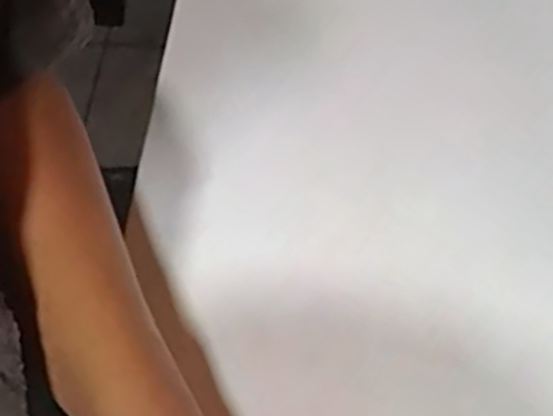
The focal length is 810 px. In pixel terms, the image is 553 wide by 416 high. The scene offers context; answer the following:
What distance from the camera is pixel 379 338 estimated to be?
45.5 cm

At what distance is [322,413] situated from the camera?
1.389 feet

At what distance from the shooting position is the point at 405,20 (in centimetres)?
89.6

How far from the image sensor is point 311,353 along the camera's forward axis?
1.459 ft

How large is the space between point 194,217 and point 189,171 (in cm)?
3.1

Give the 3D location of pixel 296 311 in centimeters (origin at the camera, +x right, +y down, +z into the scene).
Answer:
(1.2, 5.9, 46.3)

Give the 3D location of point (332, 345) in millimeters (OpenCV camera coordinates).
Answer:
(32, 77, 450)

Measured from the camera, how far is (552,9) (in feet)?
2.461

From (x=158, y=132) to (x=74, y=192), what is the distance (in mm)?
180

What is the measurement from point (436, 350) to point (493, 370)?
3.2 centimetres

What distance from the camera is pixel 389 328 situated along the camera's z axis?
0.458 meters

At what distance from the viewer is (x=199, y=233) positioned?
0.484m

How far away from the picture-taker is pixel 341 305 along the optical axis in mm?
469

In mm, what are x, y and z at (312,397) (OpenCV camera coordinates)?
(20, 101, 428)

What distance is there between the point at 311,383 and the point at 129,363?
0.146 m

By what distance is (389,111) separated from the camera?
1.010 m
